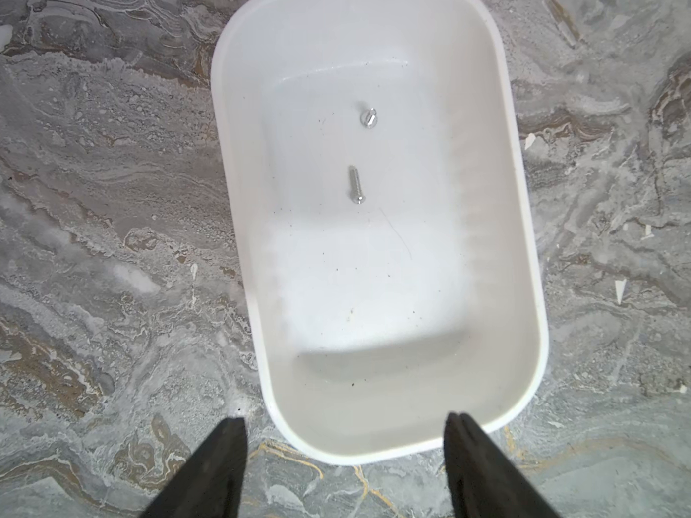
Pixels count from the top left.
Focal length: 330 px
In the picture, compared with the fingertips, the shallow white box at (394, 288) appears higher.
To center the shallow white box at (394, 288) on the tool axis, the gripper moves 3.6 centimetres right and 5.1 centimetres down.
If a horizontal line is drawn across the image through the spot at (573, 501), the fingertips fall above it.
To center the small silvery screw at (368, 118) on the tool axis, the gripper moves 1.6 centimetres right and 5.2 centimetres up.
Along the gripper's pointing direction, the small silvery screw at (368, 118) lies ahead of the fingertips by 18.3 centimetres.
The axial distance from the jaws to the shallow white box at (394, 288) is 13.7 centimetres.
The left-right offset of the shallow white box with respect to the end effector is 3.6 centimetres right.
